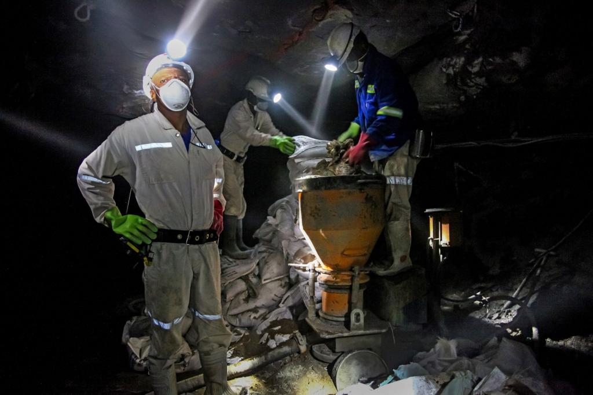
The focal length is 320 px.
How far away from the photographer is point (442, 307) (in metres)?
3.16

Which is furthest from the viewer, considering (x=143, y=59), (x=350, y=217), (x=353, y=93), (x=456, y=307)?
(x=353, y=93)

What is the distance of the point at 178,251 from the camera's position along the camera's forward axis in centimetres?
201

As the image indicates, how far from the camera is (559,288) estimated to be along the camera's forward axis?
2746 mm

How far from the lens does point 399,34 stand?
3797 millimetres

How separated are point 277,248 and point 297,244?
1.20 feet

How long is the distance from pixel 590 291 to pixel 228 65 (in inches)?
191

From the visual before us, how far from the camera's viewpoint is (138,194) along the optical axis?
2021 millimetres

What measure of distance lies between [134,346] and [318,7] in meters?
4.03

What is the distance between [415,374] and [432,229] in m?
1.39

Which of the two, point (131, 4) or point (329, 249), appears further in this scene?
point (131, 4)

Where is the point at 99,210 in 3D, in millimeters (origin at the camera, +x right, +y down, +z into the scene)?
(-1240, 80, 2004)

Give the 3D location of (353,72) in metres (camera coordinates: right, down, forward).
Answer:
(0.53, -1.16, 2.94)

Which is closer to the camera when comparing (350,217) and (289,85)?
(350,217)

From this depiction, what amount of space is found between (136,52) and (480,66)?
4.06 metres

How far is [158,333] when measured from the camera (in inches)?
79.1

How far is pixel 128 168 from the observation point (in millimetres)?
2078

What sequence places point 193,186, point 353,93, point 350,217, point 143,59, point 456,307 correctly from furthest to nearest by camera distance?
point 353,93
point 143,59
point 456,307
point 350,217
point 193,186

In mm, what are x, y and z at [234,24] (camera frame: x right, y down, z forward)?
(-747, -2096, 3859)

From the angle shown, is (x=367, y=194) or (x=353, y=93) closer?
(x=367, y=194)

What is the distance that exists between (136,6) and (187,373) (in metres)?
3.83

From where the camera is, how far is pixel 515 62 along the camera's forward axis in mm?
3180

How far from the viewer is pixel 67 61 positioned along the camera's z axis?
12.9 ft
